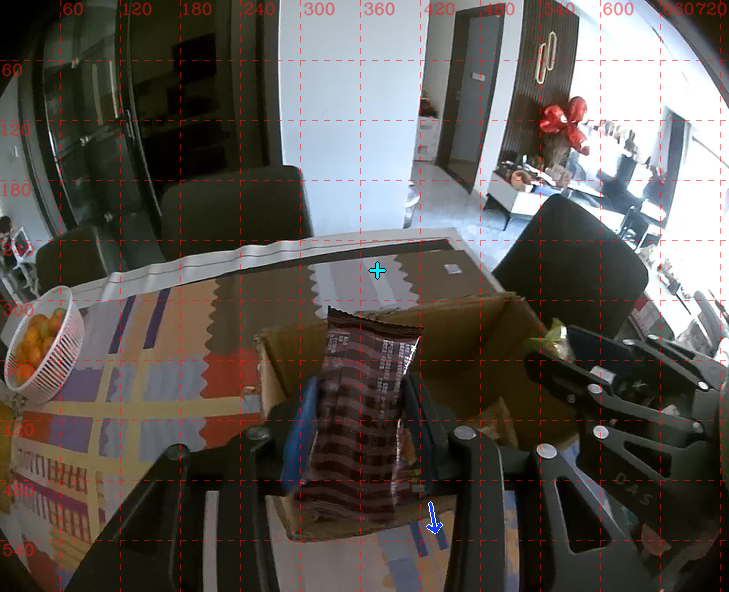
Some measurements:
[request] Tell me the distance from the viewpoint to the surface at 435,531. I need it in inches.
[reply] The camera sees the surface at 435,531 at a depth of 8.5 inches.
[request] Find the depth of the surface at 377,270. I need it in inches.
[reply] The distance from the camera to the surface at 377,270 comes out to 19.0 inches.
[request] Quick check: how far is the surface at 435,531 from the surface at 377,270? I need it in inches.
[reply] The surface at 435,531 and the surface at 377,270 are 15.8 inches apart.
